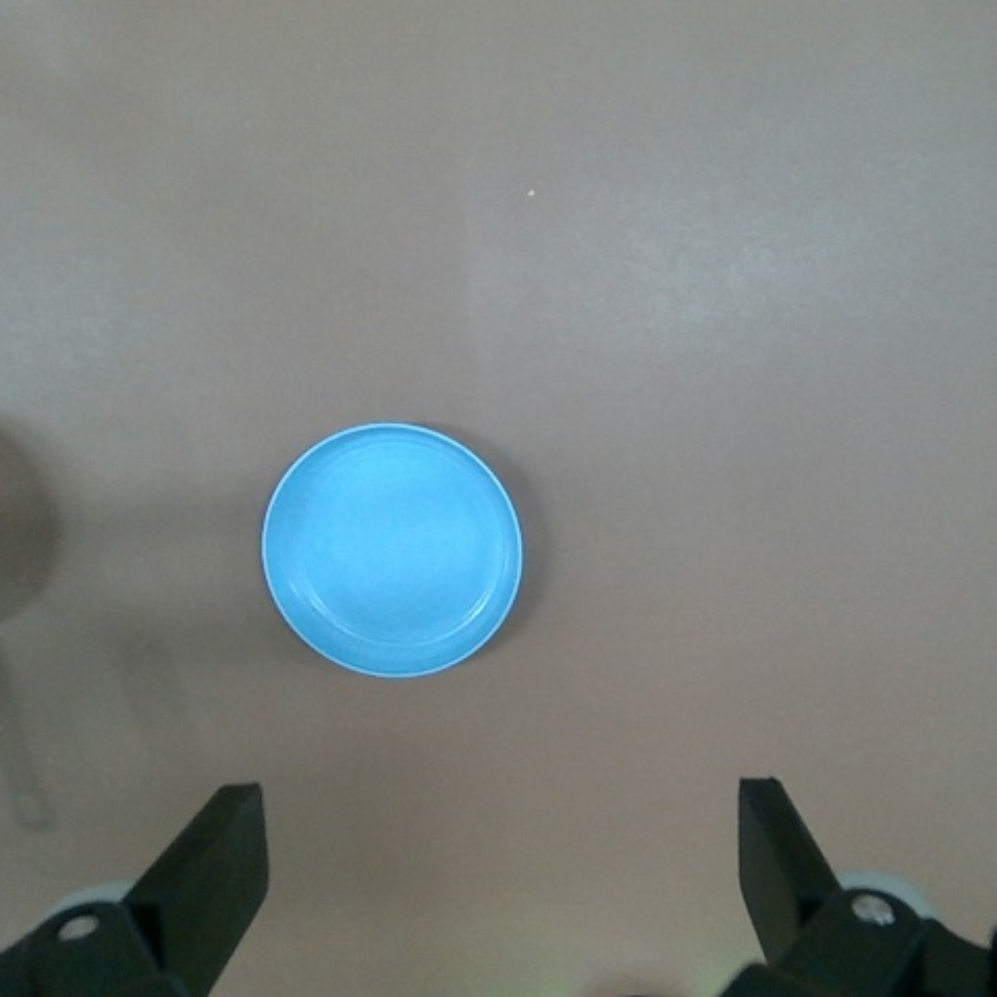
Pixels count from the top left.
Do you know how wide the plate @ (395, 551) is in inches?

7.8 inches

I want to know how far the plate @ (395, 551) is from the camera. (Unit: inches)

24.5 inches

